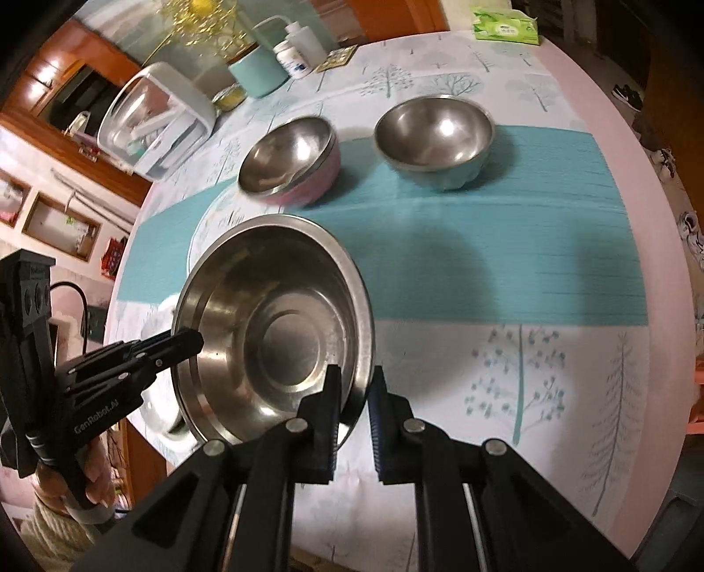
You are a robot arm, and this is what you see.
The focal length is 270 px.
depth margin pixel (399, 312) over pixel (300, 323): 1.6 inches
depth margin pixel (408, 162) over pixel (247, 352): 1.3 inches
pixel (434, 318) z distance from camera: 8.3 inches
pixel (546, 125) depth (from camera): 8.0 inches
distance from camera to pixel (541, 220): 7.5 inches
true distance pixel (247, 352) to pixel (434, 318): 5.8 inches
